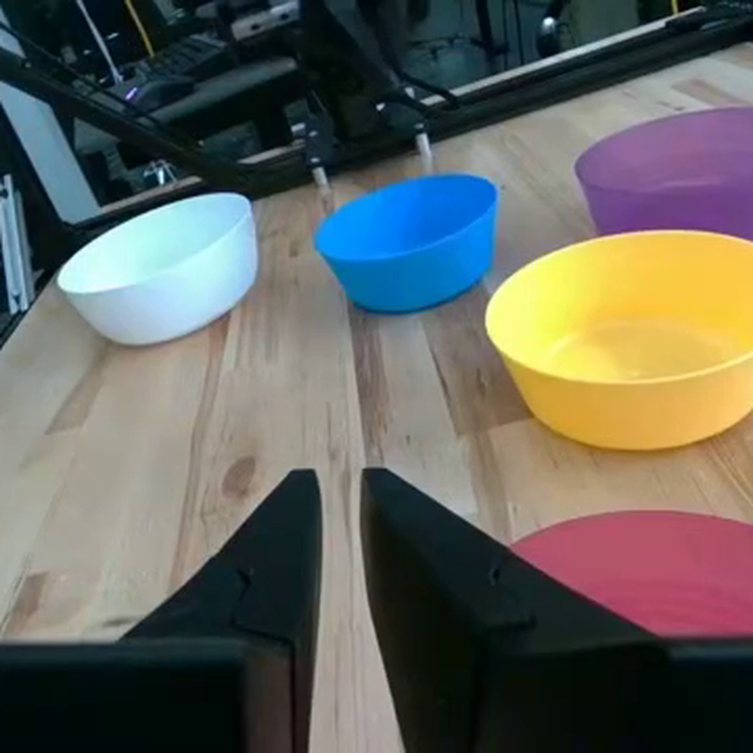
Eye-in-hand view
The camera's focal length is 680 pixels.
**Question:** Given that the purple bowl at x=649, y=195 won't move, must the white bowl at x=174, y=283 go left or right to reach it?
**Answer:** Right.

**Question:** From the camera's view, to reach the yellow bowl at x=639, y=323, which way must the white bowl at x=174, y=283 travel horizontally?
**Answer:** Right.

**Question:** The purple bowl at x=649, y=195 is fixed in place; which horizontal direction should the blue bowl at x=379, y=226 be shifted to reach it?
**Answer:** Right.

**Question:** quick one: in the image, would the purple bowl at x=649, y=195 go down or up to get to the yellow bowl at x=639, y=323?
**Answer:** Down.

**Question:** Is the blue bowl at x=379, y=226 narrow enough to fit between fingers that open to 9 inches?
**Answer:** Yes.

